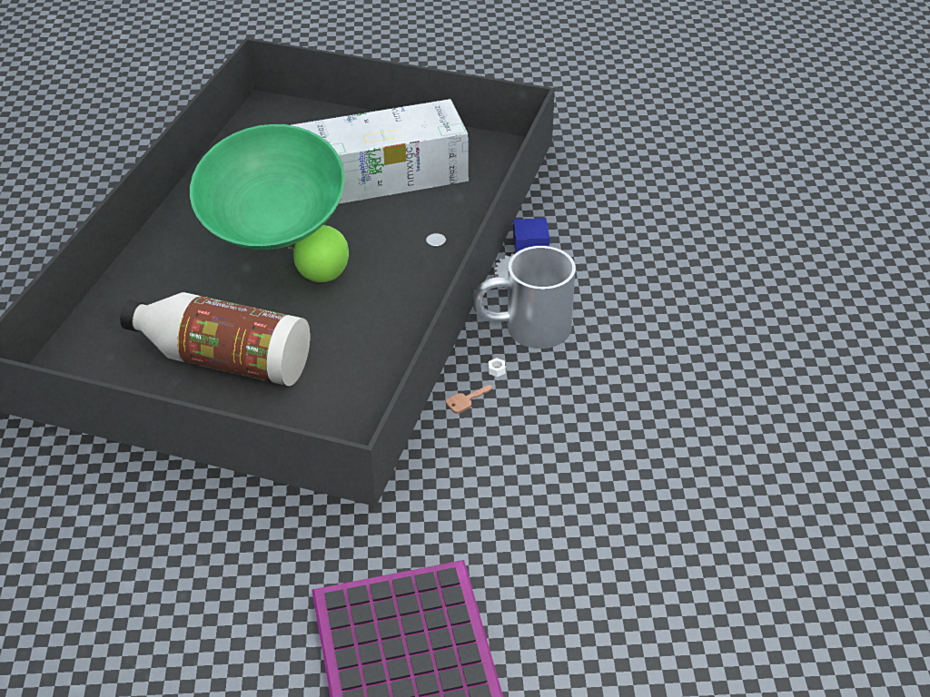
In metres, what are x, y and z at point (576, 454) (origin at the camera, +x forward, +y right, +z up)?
(1.170, 0.103, -0.098)

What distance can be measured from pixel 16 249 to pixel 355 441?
0.492 metres

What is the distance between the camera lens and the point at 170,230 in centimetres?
141.6

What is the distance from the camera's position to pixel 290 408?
1.212 m

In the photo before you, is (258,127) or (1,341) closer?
(1,341)

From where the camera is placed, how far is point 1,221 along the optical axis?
4.708ft

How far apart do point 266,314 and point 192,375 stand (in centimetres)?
10.4

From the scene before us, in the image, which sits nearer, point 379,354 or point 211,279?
point 379,354

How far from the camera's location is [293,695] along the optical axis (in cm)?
99.0

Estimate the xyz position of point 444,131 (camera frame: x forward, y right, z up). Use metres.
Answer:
(1.433, -0.023, 0.247)

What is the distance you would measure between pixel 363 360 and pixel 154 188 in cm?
36.0

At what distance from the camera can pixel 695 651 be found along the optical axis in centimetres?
101.5

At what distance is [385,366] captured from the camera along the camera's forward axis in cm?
125.3

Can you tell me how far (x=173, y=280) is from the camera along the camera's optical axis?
4.435ft

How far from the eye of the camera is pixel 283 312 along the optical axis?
1.313m

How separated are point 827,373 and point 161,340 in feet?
2.141
